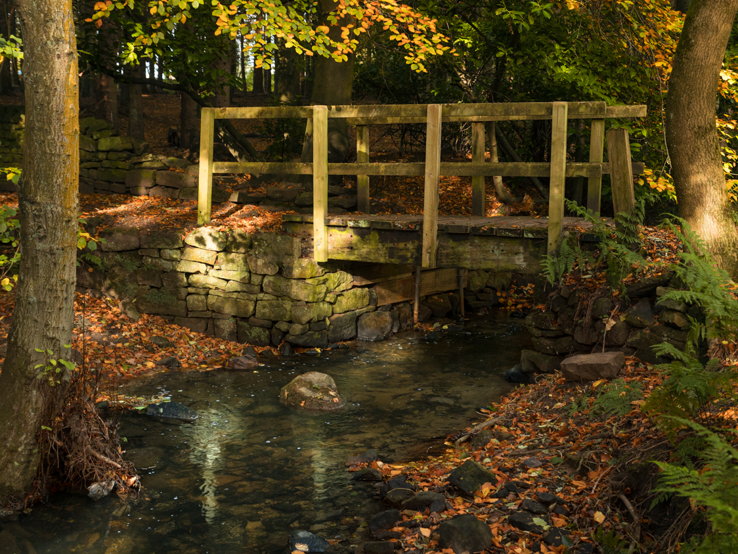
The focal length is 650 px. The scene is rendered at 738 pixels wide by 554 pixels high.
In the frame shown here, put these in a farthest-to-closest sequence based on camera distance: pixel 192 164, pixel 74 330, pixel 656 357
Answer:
pixel 192 164 → pixel 74 330 → pixel 656 357

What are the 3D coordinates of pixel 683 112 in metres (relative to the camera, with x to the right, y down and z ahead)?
(3.35, -1.75, 6.83)

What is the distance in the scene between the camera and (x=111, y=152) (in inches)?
482

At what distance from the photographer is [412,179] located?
14427 millimetres

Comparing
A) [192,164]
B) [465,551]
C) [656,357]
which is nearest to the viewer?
[465,551]

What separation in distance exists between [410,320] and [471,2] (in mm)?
5628

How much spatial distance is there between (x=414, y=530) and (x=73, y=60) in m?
4.26

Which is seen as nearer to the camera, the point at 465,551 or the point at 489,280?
the point at 465,551

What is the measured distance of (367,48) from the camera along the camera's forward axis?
14.3 meters

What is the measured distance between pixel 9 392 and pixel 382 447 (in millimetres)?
3156

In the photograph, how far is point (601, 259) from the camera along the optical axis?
23.0ft

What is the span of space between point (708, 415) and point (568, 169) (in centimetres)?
400

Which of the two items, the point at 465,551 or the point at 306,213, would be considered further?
the point at 306,213

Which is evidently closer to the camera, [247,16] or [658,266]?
[658,266]

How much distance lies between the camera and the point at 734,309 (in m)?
3.72

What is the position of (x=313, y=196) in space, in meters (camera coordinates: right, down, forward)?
(-0.80, -1.17, 9.54)

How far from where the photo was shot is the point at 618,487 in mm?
4092

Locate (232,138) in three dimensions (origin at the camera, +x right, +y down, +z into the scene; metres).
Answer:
(-3.14, -3.19, 15.31)

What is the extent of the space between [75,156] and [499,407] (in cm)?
471

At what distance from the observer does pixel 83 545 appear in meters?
4.61

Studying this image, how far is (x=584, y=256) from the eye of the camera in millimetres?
7115

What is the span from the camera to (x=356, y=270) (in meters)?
10.4

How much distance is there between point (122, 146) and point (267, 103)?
8.40 metres
